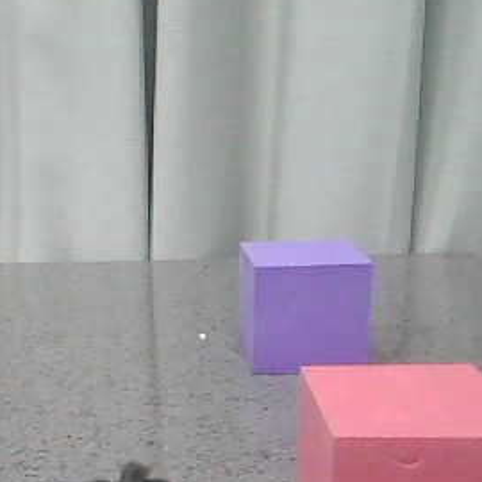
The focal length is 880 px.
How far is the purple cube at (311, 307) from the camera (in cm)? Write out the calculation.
Physical size ≈ 6.8 cm
Edge pixels: (240, 307), (370, 307)
Apparent size = 370 - 240 = 130 px
Depth = focal length × physical size / apparent size = 880 × 6.8 / 130 = 46.0 cm
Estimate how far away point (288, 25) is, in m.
0.64
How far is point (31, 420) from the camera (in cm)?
42.5
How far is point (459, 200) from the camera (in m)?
0.68
